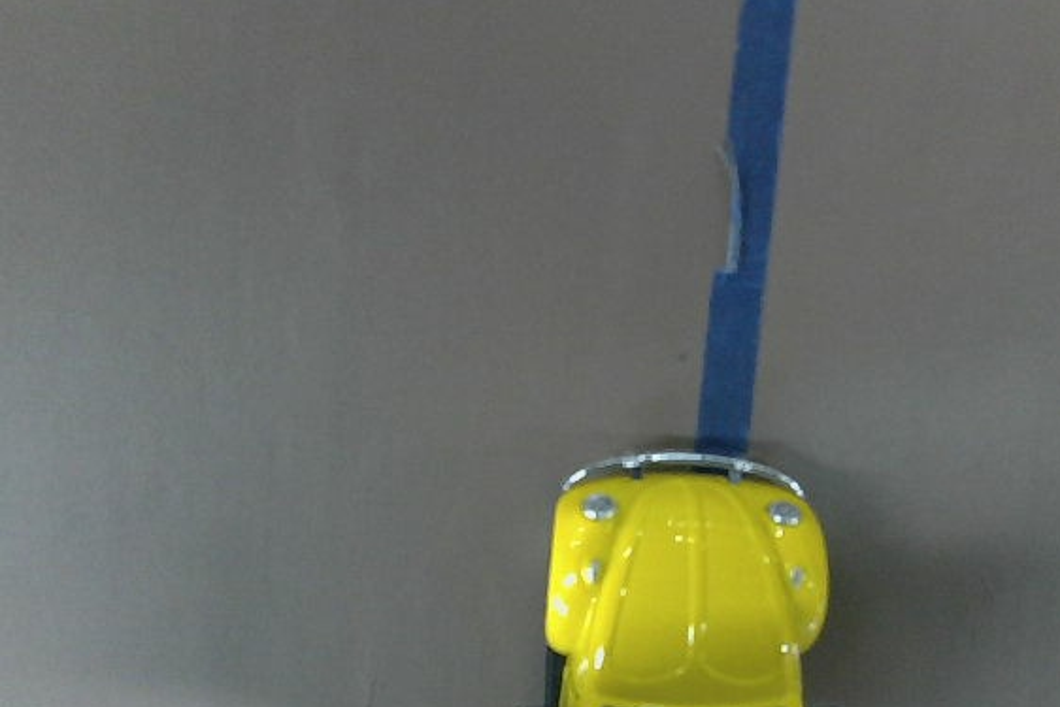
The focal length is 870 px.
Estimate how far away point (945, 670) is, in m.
0.173
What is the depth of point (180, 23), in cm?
15.1
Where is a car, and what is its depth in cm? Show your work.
Position in the image: (689, 575)
Opposite edges: (561, 673), (800, 678)
Span in pixels = √((800 − 561)² + (678 − 673)²) = 239 px
Actual span ≈ 3.9 cm
Depth = focal length × actual span / span in pixels = 870 × 3.9 / 239 = 14.2 cm
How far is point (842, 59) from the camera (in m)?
0.157
